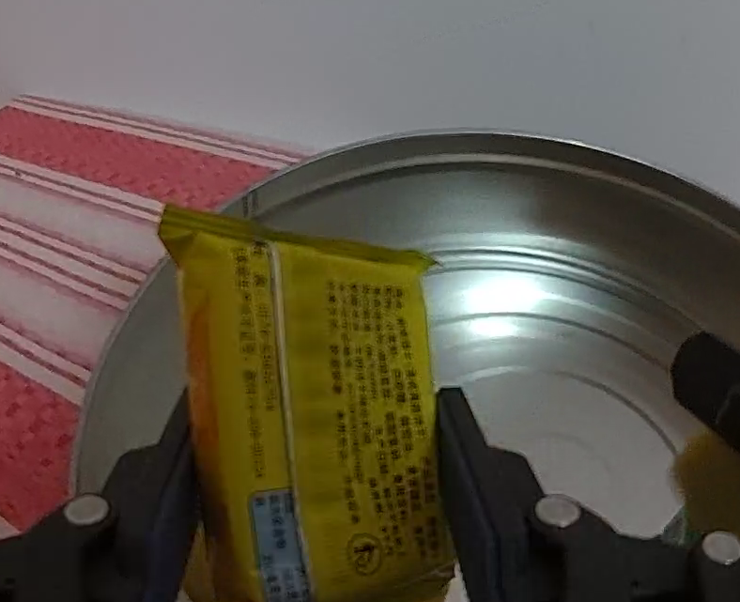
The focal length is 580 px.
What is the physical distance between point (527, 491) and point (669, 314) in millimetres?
180

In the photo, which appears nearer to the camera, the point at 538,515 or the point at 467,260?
the point at 538,515

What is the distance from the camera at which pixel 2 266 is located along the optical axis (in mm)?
247

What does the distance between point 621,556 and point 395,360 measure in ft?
0.183

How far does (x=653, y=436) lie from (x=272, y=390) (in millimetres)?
185

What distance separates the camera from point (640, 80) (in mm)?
294

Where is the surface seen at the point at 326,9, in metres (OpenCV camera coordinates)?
(-0.025, -0.174, 0.313)

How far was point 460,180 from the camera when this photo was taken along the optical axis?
230 mm

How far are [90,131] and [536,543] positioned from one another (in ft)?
1.232

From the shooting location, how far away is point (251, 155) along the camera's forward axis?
33.6cm

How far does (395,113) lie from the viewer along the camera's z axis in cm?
34.7

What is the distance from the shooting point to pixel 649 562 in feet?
0.239

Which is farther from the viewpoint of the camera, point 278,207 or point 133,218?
point 133,218

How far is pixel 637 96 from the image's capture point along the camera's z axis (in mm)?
301

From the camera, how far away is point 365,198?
8.55 inches

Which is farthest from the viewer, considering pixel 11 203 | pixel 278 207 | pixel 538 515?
pixel 11 203

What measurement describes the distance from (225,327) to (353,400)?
26mm

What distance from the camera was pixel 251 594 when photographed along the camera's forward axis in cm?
8.8

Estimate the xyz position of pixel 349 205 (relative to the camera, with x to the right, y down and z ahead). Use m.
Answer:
(-0.008, -0.036, 0.215)

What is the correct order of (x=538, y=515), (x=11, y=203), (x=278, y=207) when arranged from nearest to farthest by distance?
(x=538, y=515) → (x=278, y=207) → (x=11, y=203)

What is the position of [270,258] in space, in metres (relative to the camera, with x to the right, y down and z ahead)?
(-0.018, -0.007, 0.101)

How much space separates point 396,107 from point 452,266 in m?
0.153

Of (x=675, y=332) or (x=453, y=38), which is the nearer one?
(x=675, y=332)
